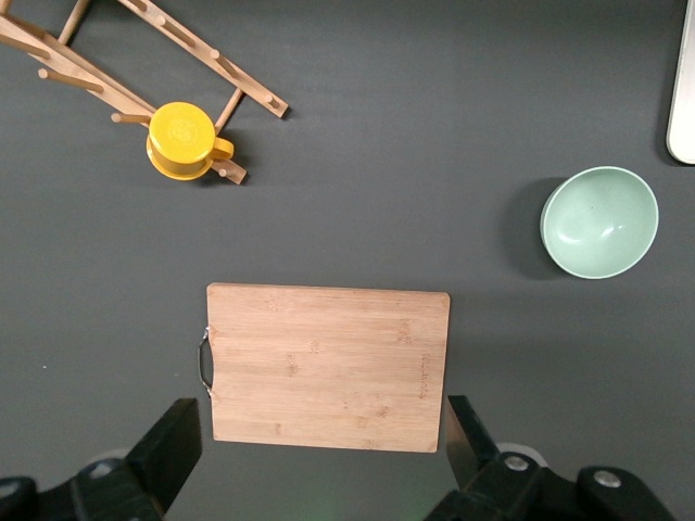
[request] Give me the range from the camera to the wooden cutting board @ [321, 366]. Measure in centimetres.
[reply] about 59.4 cm
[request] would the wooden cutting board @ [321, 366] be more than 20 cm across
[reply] yes
